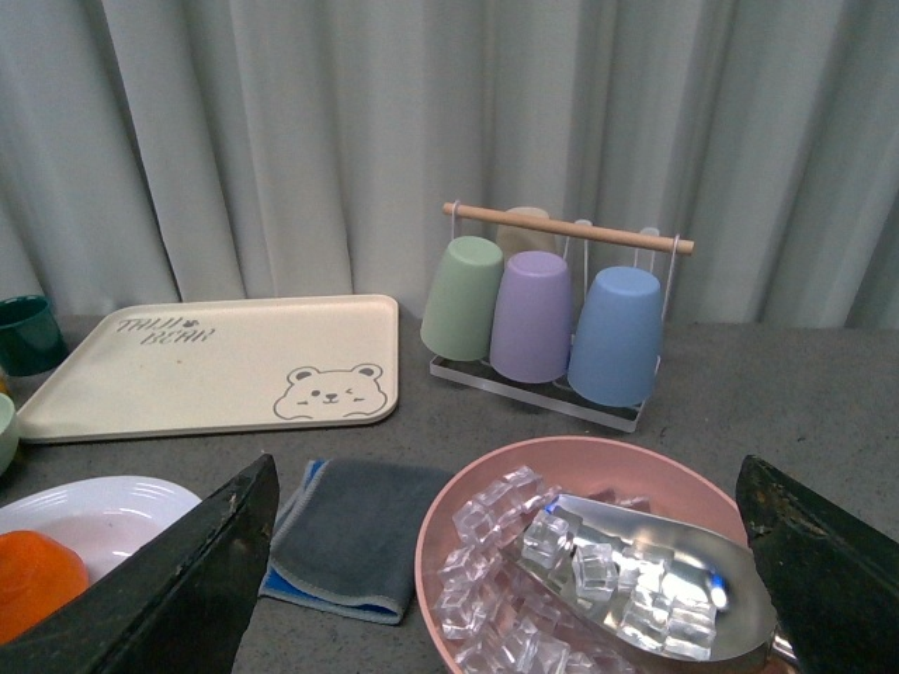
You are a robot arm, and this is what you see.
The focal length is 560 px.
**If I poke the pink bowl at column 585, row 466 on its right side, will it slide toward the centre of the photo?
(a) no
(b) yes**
(b) yes

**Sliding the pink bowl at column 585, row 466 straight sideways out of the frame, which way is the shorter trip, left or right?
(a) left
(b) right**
(b) right

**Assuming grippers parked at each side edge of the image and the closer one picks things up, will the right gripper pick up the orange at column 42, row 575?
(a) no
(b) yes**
(a) no

